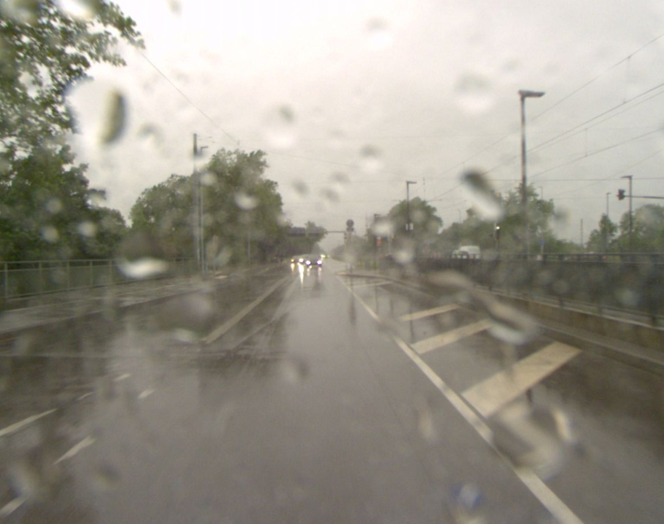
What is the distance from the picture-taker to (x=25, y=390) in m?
7.22

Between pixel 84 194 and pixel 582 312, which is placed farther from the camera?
pixel 84 194

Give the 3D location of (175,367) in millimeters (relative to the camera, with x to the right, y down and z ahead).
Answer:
(-2425, 1604, 8409)

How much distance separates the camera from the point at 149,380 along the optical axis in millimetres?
7646

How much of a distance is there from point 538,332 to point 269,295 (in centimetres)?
1321

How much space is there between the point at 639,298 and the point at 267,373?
5261mm

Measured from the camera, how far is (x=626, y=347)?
8104 mm

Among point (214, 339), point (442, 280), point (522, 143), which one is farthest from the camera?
point (442, 280)

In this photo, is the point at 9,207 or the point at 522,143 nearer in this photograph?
the point at 522,143

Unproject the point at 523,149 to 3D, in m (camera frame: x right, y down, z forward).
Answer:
(4.26, -2.55, 12.84)

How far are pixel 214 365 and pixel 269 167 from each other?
173ft

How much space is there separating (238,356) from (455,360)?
3474 mm

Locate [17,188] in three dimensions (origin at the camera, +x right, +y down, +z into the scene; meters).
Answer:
(-19.34, -4.53, 32.90)

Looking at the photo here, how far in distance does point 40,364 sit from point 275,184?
69.5m

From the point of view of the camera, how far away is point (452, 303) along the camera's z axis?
16318 millimetres

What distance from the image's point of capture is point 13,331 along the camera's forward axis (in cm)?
1208

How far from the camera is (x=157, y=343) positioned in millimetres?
10921

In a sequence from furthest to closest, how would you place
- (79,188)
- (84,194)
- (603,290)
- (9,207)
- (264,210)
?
(264,210)
(79,188)
(84,194)
(9,207)
(603,290)

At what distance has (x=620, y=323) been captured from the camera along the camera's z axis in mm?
8951

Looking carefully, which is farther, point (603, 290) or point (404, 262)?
point (404, 262)

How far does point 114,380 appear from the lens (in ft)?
25.3

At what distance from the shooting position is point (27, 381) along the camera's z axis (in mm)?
7653

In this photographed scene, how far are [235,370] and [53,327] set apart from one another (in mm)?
6910
